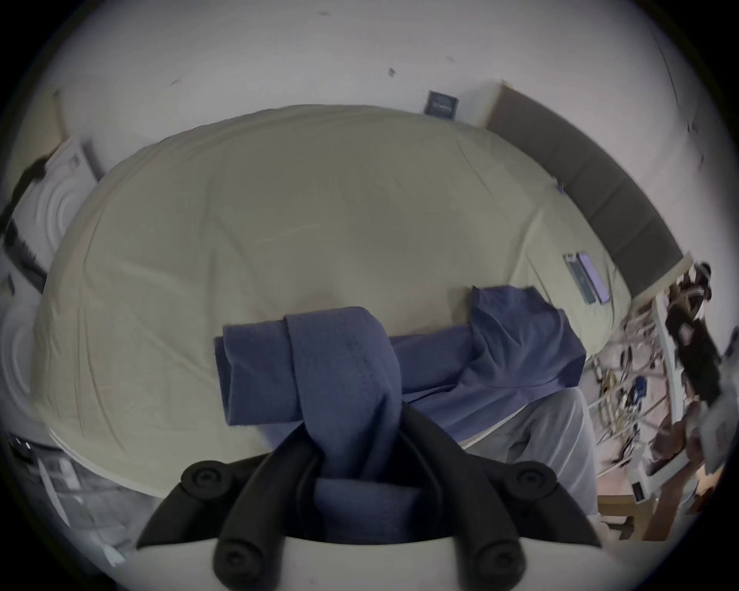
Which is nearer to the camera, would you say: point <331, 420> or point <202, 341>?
point <331, 420>
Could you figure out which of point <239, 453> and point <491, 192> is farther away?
point <491, 192>
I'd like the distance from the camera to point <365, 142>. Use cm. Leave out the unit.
45.1
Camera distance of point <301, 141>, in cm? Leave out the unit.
43.3
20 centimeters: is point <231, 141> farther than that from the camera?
Yes.
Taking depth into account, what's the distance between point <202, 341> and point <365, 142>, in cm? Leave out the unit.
52.9
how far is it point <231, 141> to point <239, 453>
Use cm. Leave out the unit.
70.6
